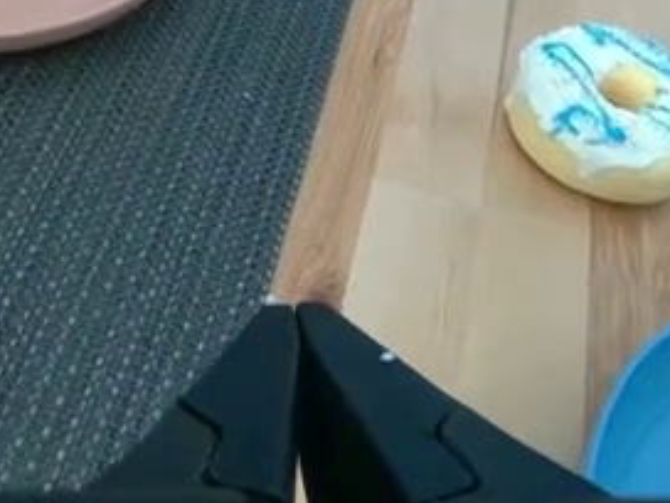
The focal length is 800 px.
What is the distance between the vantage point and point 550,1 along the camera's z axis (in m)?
0.395

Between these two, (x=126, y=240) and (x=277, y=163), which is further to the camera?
(x=277, y=163)

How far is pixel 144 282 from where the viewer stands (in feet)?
0.862

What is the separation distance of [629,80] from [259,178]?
0.157 meters

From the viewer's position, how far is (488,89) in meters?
0.352

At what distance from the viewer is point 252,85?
321mm

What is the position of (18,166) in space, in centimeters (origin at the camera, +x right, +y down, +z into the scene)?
(-11.4, -3.0, 27.4)

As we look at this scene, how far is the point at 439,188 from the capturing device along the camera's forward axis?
31.6 centimetres

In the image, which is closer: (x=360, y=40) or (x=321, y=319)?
(x=321, y=319)

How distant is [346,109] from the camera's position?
326mm

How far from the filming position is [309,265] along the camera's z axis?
0.283 m

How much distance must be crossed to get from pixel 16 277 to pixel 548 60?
0.219 m

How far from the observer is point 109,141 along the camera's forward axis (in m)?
0.289

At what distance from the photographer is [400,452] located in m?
0.068

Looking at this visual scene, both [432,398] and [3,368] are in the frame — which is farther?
[3,368]

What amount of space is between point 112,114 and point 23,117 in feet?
0.109

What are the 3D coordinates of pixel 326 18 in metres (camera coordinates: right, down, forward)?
(-0.005, -0.104, 0.352)

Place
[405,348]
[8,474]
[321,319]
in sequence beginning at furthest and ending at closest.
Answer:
[405,348] → [8,474] → [321,319]

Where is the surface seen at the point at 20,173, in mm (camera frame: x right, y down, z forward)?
(-112, -28, 273)

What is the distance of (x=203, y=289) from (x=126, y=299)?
0.085 feet

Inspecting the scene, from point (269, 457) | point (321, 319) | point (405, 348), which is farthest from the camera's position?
point (405, 348)

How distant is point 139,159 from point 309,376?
0.717 ft

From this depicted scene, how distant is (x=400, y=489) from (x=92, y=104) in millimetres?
264
